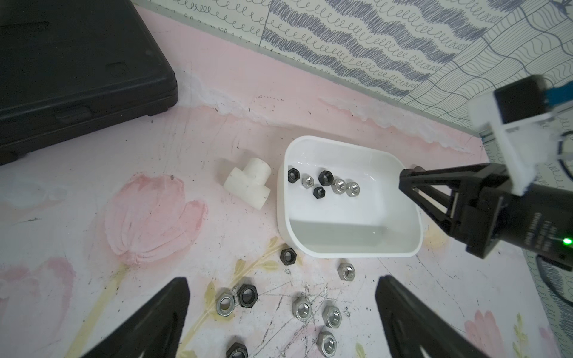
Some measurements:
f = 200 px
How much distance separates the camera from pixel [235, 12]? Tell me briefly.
Depth: 15.2 in.
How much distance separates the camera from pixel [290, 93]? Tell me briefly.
Depth: 16.5 in.
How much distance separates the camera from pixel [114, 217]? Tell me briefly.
Depth: 9.4 in.
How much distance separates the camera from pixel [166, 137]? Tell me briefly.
Depth: 11.5 in.
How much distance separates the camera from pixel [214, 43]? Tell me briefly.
Depth: 15.5 in.
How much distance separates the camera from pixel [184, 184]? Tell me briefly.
Depth: 10.9 in.
